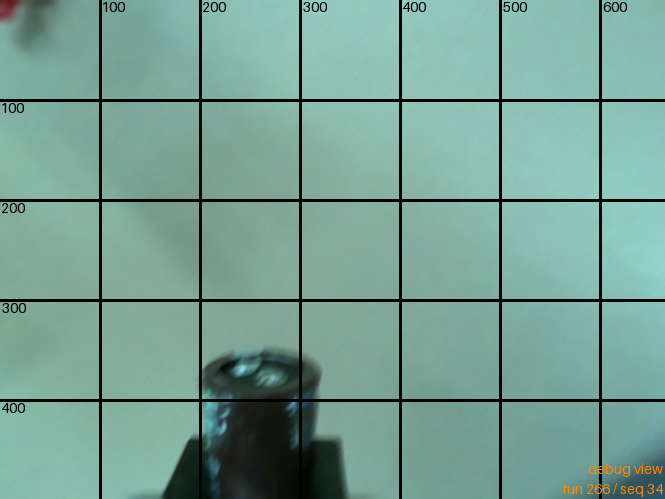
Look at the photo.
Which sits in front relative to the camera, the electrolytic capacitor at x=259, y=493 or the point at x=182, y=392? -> the electrolytic capacitor at x=259, y=493
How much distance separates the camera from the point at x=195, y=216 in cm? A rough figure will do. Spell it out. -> twenty-eight centimetres
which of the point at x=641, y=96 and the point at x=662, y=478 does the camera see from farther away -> the point at x=662, y=478
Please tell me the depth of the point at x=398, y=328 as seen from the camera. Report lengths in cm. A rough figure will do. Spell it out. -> twenty-eight centimetres
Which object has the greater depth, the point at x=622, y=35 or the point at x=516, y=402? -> the point at x=516, y=402
